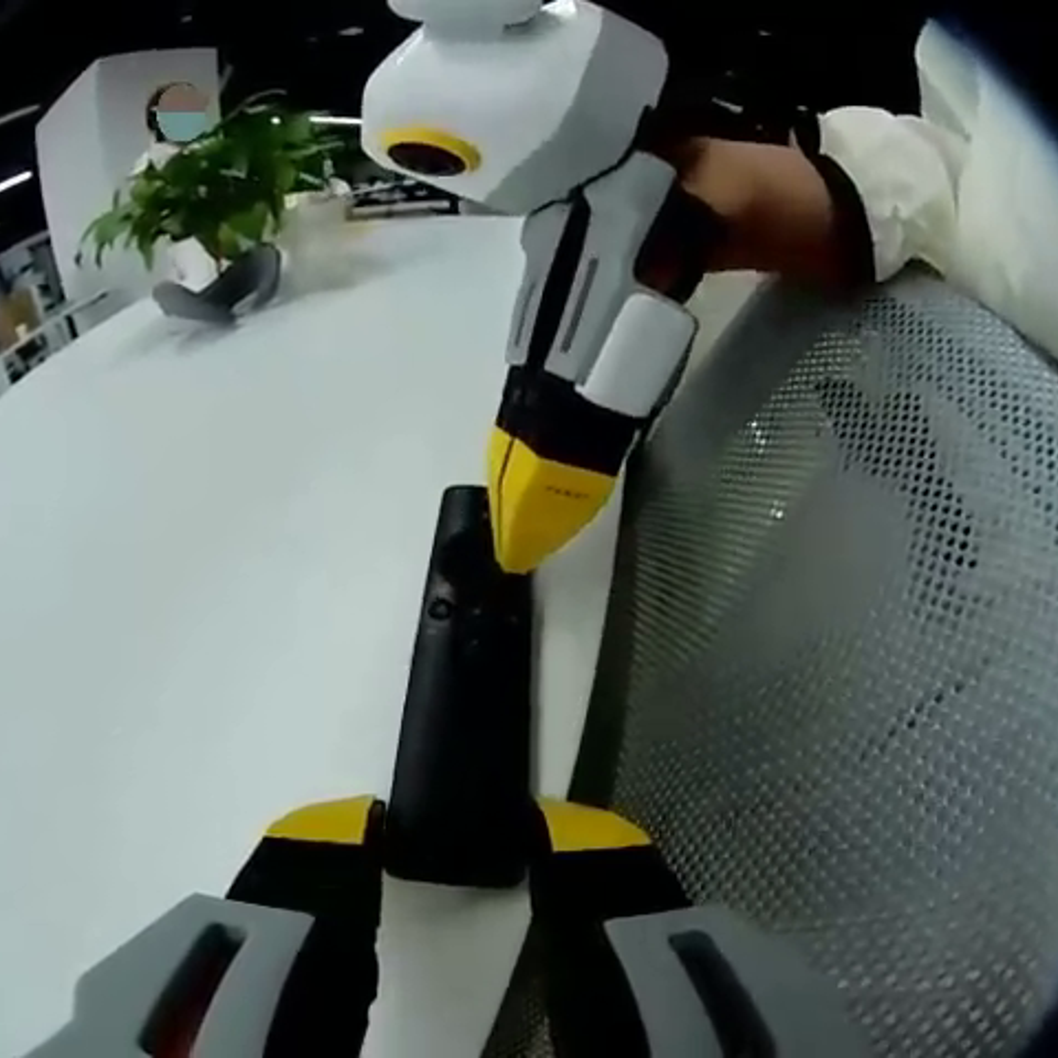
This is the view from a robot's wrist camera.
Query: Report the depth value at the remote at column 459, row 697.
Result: 136mm
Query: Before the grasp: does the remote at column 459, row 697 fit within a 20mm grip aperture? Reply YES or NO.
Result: NO
